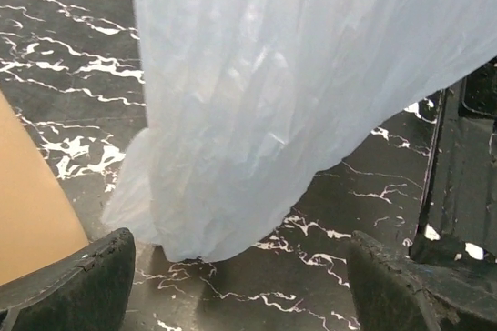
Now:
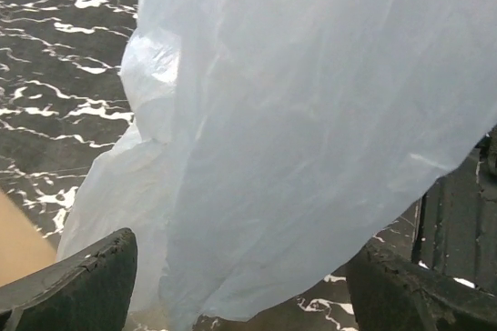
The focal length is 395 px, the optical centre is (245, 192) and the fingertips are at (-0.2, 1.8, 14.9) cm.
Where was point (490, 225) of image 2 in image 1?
out of view
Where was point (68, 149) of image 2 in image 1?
[76, 102]
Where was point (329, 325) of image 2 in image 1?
[330, 279]
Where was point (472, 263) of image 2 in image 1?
[482, 228]
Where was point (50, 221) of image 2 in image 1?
[54, 166]
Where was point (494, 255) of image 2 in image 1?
out of view
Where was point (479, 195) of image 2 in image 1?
[491, 164]
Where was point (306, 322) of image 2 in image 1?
[307, 275]
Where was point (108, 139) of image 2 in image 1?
[117, 94]
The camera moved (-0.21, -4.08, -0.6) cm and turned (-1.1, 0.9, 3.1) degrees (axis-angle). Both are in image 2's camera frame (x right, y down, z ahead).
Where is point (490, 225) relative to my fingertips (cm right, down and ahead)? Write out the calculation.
Match in image 1: out of view, so can't triangulate
Depth ≈ 30.4 cm
Right of the camera ≈ 19.0 cm
Down from the camera ≈ 2.6 cm
From the fingertips = (right, down, depth) - fingertips = (19.0, 2.6, 30.4) - (-0.2, 1.8, 14.9) = (19.2, 0.8, 15.5) cm
Would the fingertips close on that exact spot? no
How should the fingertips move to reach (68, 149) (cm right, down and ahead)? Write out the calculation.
Match in image 1: (76, 102)
Lens distortion: small
Without the rotation = (76, 102) rotated by (1.1, -0.9, -3.1) degrees = (63, 103)
Parallax in y = 103 - 149 = -46 px
Pixels from centre = 103 - 192 = -89 px
Depth = (focal length * move down - pixels from centre * move ahead) / parallax = (395 * (-4.08) - (-89) * (-0.6)) / (-46) = (-1611.6 - 53.4) / (-46) = -1665 / (-46) = 36.2 cm
Right of the camera = (x - centre x) * depth / focal length = (68 - 245) * 36.2 / 395 = -16.2 cm
Down from the camera = (y - centre y) * depth / focal length = (149 - 192) * 36.2 / 395 = -3.9 cm
From the fingertips = (right, down, depth) - fingertips = (-16.2, -3.9, 36.2) - (-0.2, 1.8, 14.9) = (-16.0, -5.7, 21.3) cm
Would the fingertips close on that exact spot? no
